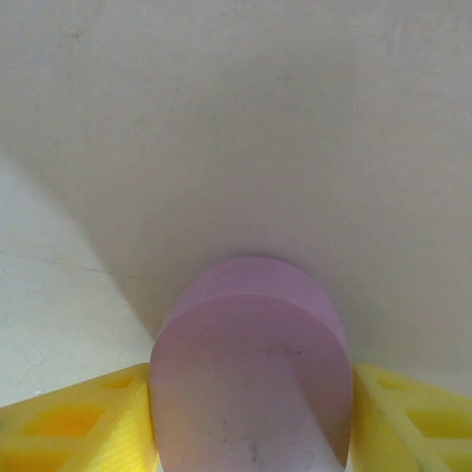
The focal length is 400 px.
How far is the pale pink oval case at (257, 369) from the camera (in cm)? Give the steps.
True size ~ 3.9 cm
Endpoints: (150, 369), (350, 369)
Size in pixels = 350 - 150 = 200 px
Distance from the camera = focal length * true size / size in pixels = 400 * 3.9 / 200 = 7.8 cm
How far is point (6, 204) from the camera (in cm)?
9.3
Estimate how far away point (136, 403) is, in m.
0.07
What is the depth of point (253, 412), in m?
0.08
